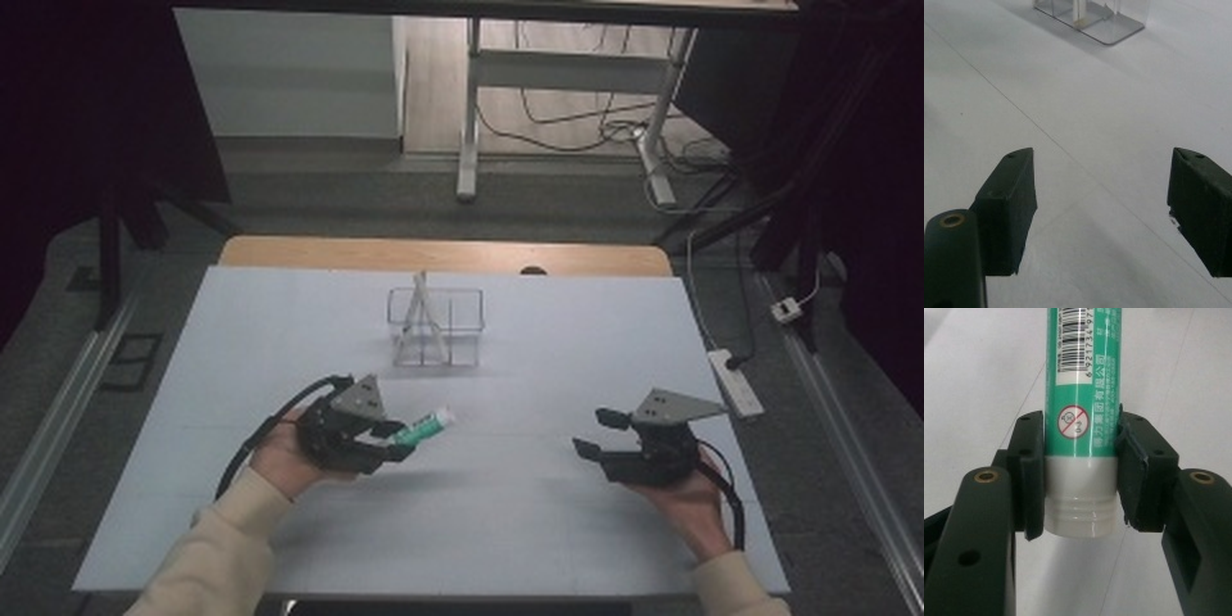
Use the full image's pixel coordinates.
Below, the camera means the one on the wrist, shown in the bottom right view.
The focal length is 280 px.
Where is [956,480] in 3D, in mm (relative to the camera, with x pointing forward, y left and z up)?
(167, 75, -12)

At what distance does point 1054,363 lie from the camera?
3.07 inches

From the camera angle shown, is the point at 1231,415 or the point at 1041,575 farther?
the point at 1231,415

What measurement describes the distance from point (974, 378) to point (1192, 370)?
16.0 cm

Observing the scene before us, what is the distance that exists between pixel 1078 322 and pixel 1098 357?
11mm

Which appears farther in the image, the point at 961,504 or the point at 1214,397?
the point at 1214,397

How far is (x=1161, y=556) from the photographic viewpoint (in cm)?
16.1

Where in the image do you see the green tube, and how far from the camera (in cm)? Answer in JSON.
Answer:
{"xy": [1082, 385], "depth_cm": 7.5}

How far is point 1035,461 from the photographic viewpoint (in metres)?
0.066

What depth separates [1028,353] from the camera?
20.6cm

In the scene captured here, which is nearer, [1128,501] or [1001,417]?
[1128,501]

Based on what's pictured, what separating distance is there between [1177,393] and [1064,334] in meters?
0.148

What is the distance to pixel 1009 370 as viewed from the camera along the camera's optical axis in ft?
0.652

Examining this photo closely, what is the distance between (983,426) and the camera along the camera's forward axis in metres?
0.181

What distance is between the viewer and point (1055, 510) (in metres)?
0.078

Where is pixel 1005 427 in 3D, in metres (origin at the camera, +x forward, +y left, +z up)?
(0.182, 0.048, 0.023)

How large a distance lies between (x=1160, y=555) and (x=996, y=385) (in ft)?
0.503

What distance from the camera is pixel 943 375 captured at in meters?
0.193
